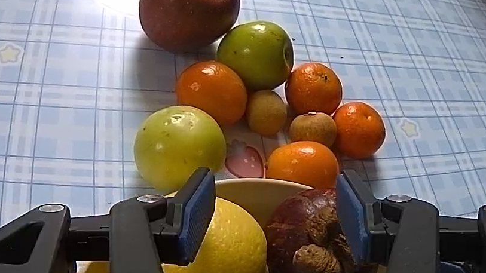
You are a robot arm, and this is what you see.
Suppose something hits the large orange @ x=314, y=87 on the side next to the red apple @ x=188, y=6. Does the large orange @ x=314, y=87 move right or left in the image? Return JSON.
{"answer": "right"}
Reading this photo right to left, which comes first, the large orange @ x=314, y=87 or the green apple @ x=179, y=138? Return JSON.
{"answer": "the large orange"}
